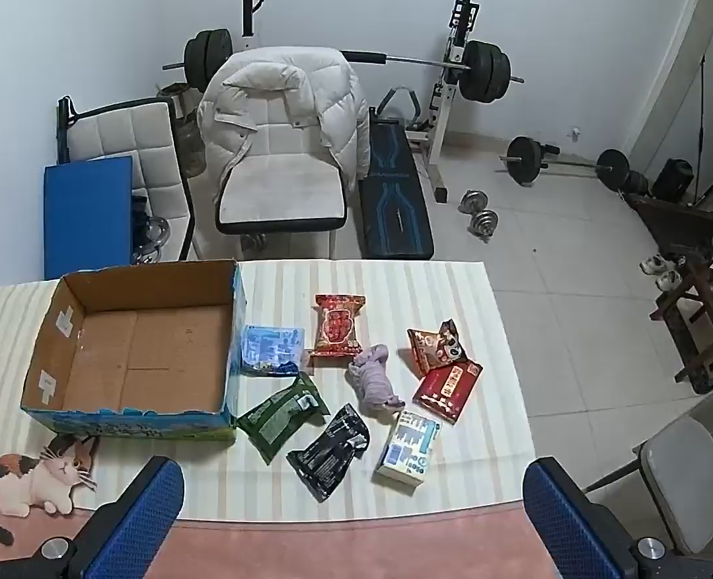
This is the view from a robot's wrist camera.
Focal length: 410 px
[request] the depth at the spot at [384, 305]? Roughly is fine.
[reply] 686 mm
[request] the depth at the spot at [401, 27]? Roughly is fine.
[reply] 1668 mm
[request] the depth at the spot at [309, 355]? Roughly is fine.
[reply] 614 mm
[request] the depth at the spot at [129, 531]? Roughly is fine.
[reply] 73 mm
